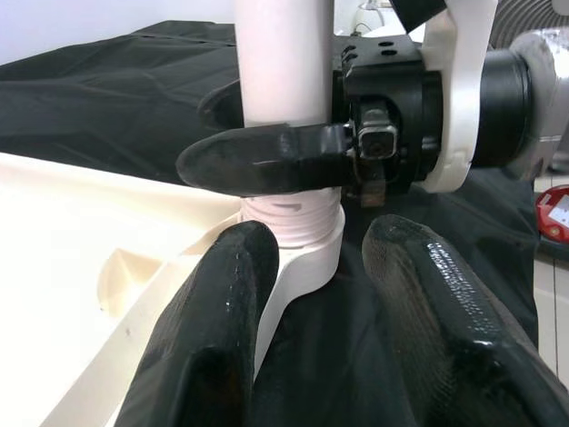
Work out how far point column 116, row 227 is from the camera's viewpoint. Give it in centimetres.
I'd estimate 21.6 centimetres.
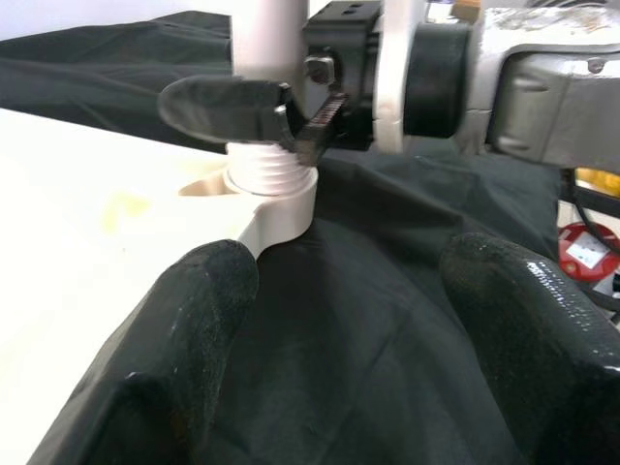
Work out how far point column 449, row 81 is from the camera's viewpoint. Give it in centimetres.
I'd estimate 14.4 centimetres.
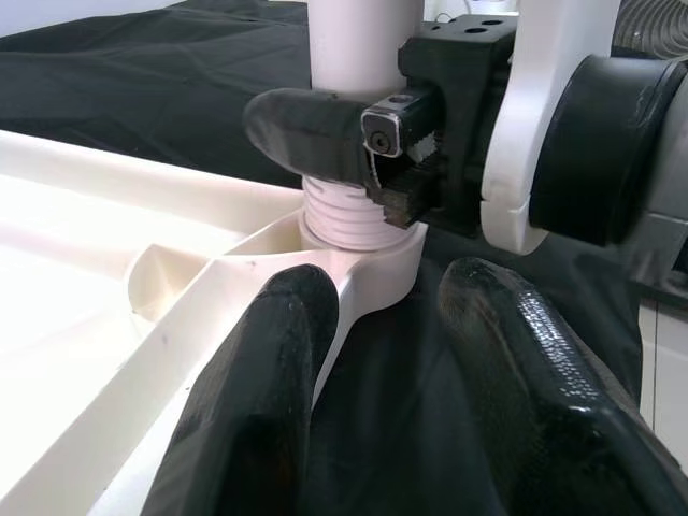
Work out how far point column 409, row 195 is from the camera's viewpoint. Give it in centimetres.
I'd estimate 11.7 centimetres.
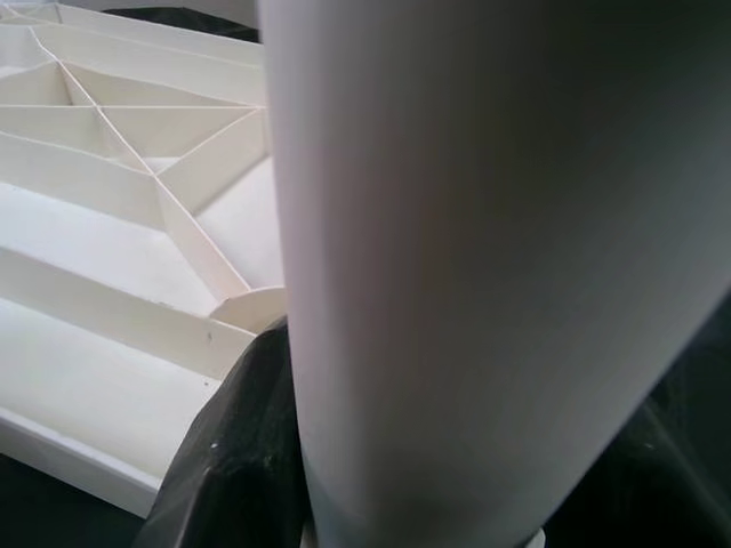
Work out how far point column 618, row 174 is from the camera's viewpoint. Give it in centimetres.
I'd estimate 4.3 centimetres.
